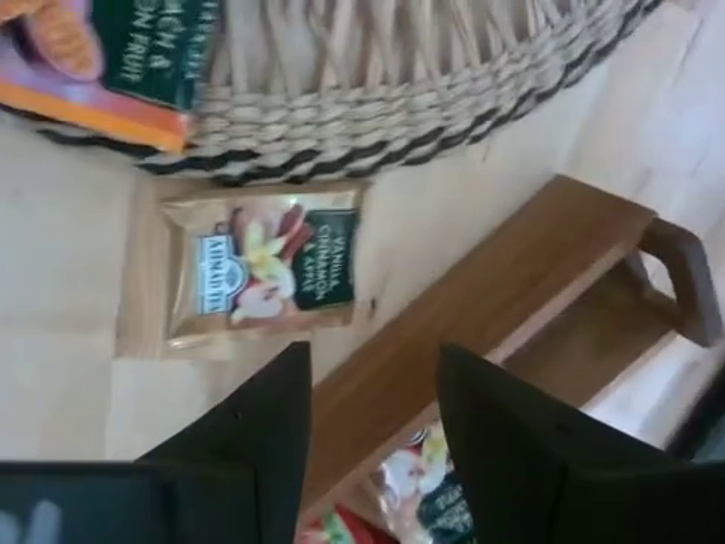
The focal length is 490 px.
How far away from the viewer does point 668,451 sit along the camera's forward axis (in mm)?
394

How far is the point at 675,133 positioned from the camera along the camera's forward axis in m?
0.241

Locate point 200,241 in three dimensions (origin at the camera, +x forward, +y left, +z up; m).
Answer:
(0.162, 0.055, 0.010)

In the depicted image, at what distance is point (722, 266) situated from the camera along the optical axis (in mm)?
308

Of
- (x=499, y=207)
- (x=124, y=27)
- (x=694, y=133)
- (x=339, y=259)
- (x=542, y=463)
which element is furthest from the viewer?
(x=694, y=133)

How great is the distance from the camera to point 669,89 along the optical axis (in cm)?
22.6

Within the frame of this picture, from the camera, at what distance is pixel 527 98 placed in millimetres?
191

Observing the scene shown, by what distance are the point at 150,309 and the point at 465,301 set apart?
12.3cm

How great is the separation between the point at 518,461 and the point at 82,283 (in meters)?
0.146

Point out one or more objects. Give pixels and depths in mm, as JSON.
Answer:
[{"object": "wooden tray", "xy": [530, 296], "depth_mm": 190}, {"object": "green-and-pale tea sachet", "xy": [262, 268], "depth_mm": 176}]

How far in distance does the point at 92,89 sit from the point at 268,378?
95 millimetres

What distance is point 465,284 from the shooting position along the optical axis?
0.691 ft

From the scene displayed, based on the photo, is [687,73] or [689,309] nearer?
[689,309]

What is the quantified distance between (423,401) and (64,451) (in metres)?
0.140

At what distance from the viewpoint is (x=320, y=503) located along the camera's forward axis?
184 millimetres

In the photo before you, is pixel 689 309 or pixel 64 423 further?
pixel 689 309

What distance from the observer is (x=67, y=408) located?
17.5cm

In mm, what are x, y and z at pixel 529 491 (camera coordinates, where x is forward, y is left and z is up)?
(68, -23, -30)
